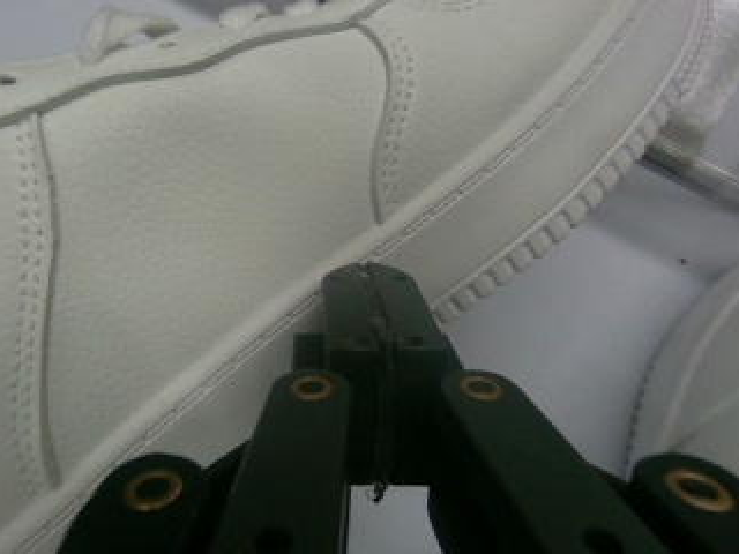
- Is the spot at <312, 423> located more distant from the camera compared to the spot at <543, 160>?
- no
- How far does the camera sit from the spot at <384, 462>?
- 0.078 meters
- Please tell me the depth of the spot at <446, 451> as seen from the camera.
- 0.070 meters
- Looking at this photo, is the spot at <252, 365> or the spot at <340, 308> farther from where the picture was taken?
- the spot at <252, 365>
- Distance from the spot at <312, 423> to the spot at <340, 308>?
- 0.031 meters
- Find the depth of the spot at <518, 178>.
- 0.137 meters
